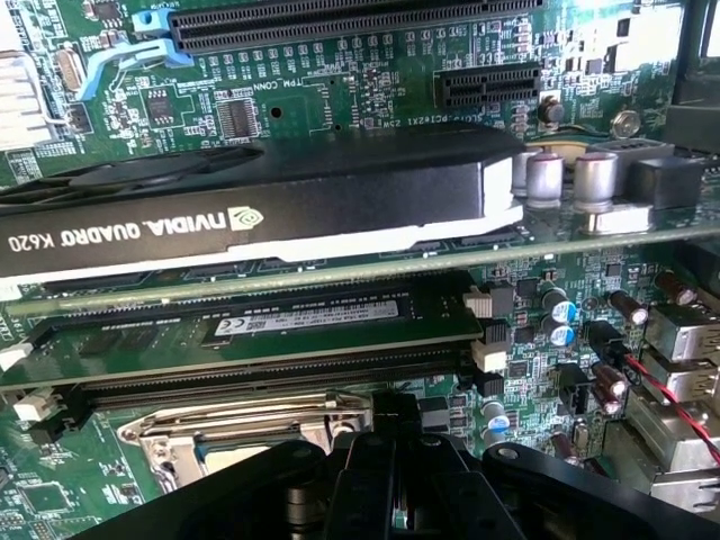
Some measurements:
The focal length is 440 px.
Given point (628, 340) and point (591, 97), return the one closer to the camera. Point (591, 97).
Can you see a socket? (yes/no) Yes.
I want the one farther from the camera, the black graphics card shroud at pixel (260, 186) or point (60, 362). Point (60, 362).
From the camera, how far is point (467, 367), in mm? Approx. 149mm.
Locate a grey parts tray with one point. The camera can't see the grey parts tray from here.
